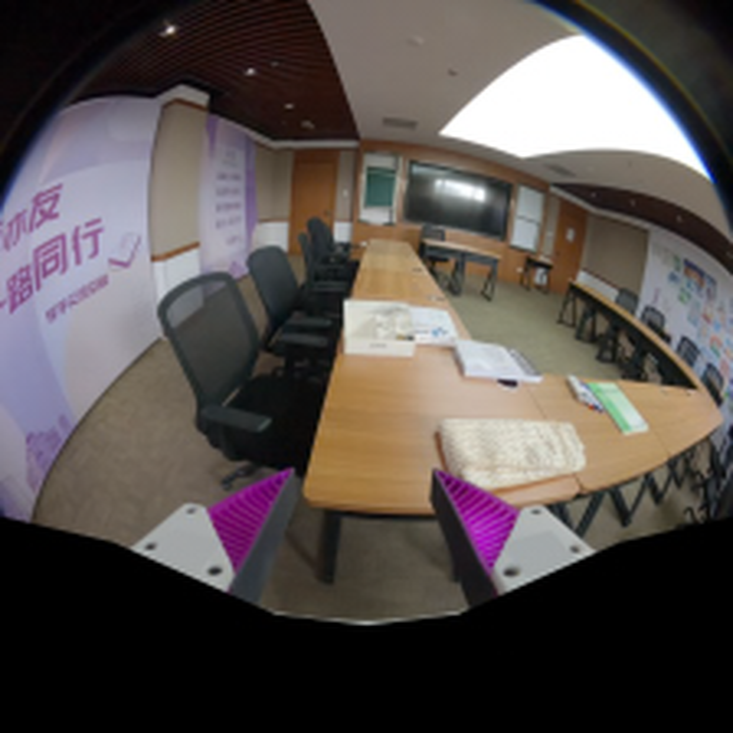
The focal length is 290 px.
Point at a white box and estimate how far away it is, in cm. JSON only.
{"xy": [371, 325], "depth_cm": 91.8}
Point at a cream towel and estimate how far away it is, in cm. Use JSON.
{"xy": [485, 453], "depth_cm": 51.5}
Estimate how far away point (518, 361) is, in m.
0.88
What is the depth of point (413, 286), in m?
1.60
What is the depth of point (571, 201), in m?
4.61
